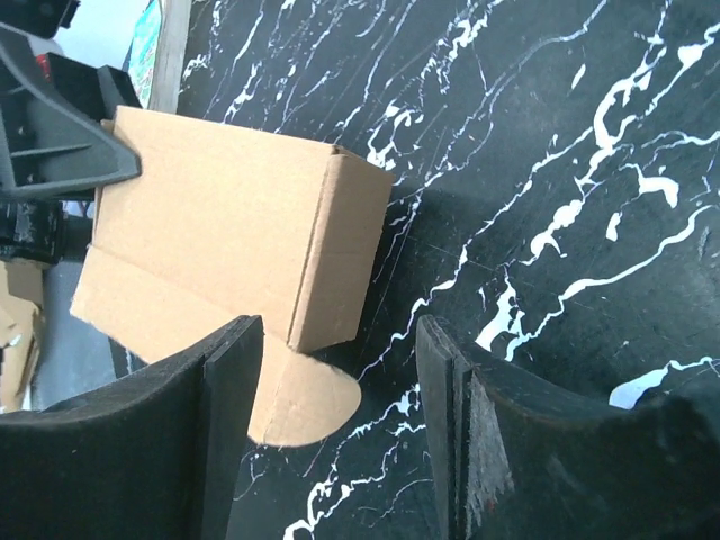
### Need to know the nearer one: pixel <677, 70> or pixel <388, 54>.
Pixel <677, 70>, by the look of it.

### Depth of pixel <449, 53> from the viewer? Give it in centimeters.
Pixel <449, 53> sits about 24.1 cm away.

### Say whether pixel <180, 388> is located less than 5.6 cm from the camera that shot this.
no

### quick q: pixel <66, 115> farther from cam than pixel <482, 329>?
yes

### what is distance of pixel <434, 43> to the camera
Give it in centimeters.
Maybe 24.9 cm.

